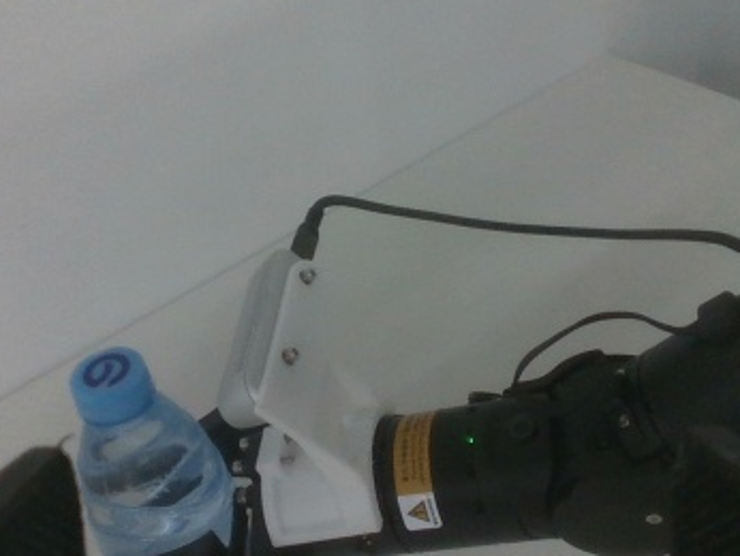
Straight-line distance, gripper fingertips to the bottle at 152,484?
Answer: roughly 11.4 inches
